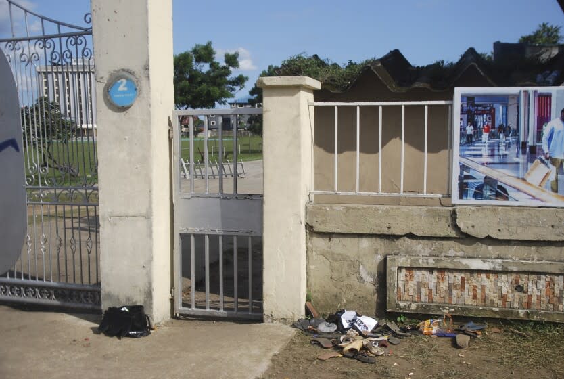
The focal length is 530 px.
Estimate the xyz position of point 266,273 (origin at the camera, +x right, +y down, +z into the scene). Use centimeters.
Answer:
(-15, 78, 498)

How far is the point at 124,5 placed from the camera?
16.0ft

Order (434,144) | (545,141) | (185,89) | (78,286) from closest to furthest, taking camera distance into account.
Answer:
(545,141) < (78,286) < (434,144) < (185,89)

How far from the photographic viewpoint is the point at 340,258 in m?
4.98

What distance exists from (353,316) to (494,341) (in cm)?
119

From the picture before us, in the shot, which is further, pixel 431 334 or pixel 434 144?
pixel 434 144

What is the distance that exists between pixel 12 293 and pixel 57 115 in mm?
2090

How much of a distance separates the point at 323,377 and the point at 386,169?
356cm

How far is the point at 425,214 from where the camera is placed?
4.70 m

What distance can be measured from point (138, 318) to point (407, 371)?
2.44 meters

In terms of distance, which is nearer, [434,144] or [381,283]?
[381,283]

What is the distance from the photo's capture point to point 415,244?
4.77m

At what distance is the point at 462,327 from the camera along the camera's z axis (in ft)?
15.3

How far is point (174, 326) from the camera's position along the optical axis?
16.9ft

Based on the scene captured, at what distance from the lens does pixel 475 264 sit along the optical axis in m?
4.59

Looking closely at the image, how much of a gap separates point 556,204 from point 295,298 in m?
2.42

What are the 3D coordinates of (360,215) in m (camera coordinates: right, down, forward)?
(0.72, 0.24, 4.85)

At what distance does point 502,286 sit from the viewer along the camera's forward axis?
459cm

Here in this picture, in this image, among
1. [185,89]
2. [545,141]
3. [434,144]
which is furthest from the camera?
[185,89]

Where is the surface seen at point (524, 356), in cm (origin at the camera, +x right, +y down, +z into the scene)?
(191, 131, 418)

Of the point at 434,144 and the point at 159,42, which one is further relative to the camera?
the point at 434,144

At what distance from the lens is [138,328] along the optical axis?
4.84 metres

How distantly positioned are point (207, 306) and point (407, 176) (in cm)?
308
